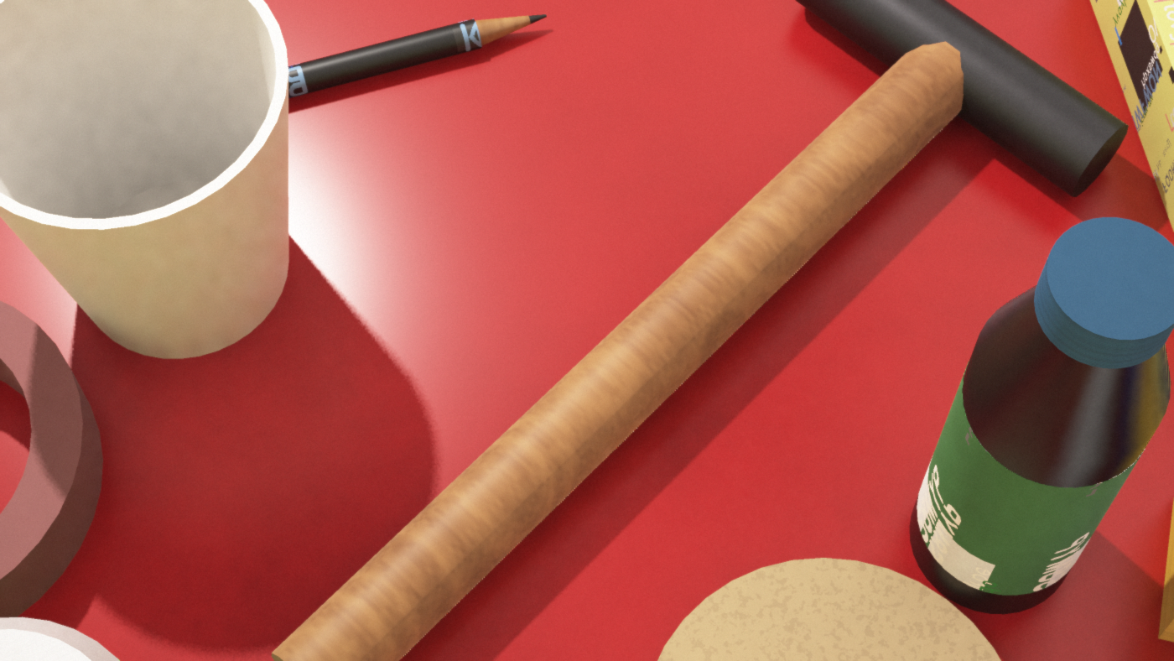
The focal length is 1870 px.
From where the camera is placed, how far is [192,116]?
551mm

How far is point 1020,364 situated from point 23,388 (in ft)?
0.893

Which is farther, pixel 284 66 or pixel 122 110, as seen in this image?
pixel 122 110

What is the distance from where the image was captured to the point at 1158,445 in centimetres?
53.5

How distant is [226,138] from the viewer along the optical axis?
1.818 ft

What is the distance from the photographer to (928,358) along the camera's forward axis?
1.800 feet

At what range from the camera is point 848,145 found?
21.81 inches

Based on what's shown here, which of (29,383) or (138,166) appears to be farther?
(138,166)

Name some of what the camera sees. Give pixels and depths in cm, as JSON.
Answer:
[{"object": "bottle", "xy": [1049, 419], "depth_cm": 41.7}, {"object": "cup", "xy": [144, 145], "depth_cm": 55.9}]

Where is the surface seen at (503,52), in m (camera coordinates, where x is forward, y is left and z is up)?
(0.602, 0.027, 0.089)

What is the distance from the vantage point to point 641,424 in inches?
20.86

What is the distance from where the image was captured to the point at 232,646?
1.666ft

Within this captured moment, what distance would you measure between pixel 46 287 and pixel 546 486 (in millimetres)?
170

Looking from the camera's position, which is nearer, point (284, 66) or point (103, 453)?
point (284, 66)

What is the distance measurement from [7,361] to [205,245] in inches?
3.09

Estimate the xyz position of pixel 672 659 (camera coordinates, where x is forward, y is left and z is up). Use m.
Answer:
(0.501, -0.023, -0.088)

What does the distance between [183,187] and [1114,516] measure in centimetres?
29.2

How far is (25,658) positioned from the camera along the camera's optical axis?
37.9 centimetres
